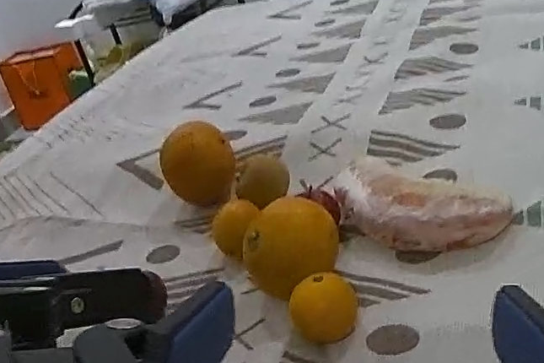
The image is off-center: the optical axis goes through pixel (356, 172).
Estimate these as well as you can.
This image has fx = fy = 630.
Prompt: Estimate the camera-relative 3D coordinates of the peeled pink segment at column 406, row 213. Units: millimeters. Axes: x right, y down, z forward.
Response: 17, 26, 241

